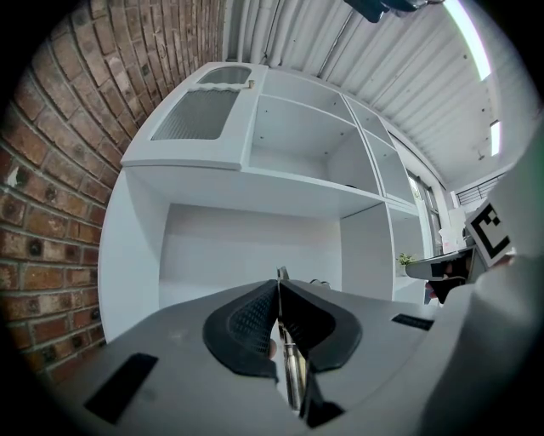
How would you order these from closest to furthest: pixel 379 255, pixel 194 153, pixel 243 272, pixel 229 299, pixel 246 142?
pixel 229 299
pixel 194 153
pixel 246 142
pixel 379 255
pixel 243 272

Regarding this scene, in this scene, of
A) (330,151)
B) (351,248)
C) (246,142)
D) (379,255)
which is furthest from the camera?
(330,151)

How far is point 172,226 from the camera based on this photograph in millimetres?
453

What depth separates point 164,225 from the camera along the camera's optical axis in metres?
0.370

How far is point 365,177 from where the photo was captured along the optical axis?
36.3 centimetres

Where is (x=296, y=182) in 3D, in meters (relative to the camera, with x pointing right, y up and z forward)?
(0.047, 0.074, 0.263)

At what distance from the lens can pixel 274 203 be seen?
1.244 feet

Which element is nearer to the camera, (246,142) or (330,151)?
(246,142)

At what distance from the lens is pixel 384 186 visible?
0.523m

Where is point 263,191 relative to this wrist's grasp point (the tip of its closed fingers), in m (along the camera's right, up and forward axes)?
(-0.034, 0.118, 0.196)

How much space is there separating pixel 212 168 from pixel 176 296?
0.523 meters

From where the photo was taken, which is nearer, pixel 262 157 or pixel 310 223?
pixel 262 157

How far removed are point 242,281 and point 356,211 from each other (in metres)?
0.499

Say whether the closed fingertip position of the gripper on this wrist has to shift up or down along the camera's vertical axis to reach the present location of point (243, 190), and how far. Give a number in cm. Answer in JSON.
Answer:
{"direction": "up", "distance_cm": 12.0}

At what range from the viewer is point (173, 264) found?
423 millimetres

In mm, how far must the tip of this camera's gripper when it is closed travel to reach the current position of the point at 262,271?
423

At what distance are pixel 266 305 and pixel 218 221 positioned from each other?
1.560ft

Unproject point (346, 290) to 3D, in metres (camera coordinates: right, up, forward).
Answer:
(0.274, -0.276, 0.410)

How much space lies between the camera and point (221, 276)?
0.457 metres

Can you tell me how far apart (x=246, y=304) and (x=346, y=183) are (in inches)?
20.80

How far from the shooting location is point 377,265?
307 mm

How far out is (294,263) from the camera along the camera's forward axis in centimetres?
53.2

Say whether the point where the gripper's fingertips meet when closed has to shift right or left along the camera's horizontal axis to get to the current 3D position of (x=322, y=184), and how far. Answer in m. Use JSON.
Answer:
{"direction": "right", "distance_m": 0.098}

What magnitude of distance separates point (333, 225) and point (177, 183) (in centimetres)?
65.9

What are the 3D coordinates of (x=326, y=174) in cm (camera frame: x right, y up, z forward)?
(26.2, 21.1, 59.2)

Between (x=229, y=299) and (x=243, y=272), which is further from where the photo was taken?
(x=243, y=272)

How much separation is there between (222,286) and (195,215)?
305 mm
